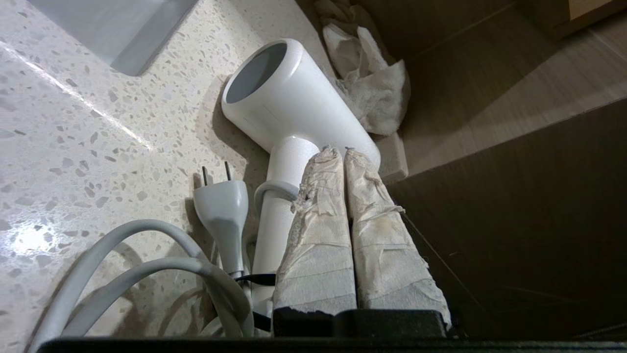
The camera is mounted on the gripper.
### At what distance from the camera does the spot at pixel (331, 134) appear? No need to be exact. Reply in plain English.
About 23 cm.

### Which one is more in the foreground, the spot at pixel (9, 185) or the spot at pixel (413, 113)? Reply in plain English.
The spot at pixel (9, 185) is nearer the lens.

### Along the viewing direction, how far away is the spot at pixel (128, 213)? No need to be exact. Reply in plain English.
Maybe 14 cm.

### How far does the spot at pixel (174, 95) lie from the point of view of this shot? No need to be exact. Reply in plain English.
The camera is 20 cm from the spot at pixel (174, 95).

